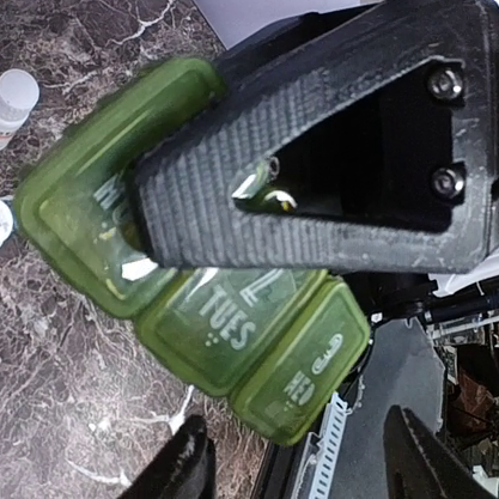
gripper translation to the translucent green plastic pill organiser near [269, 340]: Left: 0.7 centimetres; up: 2.8 centimetres; forward: 0.4 centimetres
